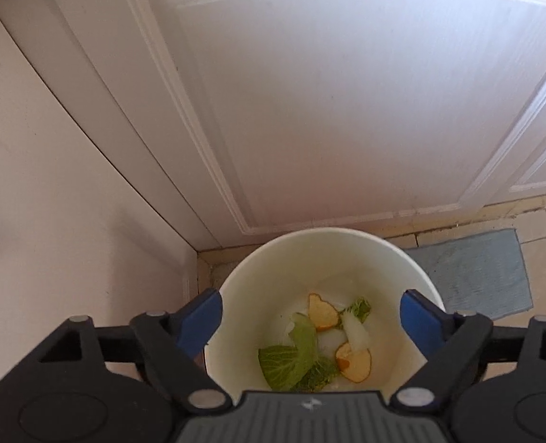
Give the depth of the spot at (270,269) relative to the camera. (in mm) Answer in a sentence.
Measured from the camera, the spot at (270,269) is 410 mm away.

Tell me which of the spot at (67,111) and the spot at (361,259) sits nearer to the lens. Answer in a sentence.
The spot at (67,111) and the spot at (361,259) differ in depth, and the closer of them is the spot at (67,111).

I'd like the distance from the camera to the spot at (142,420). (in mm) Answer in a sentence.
The distance between the camera and the spot at (142,420) comes out to 54 mm.

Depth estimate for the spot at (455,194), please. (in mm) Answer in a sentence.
The range from the camera to the spot at (455,194) is 623 mm.

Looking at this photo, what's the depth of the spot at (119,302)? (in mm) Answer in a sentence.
The spot at (119,302) is at a depth of 410 mm.

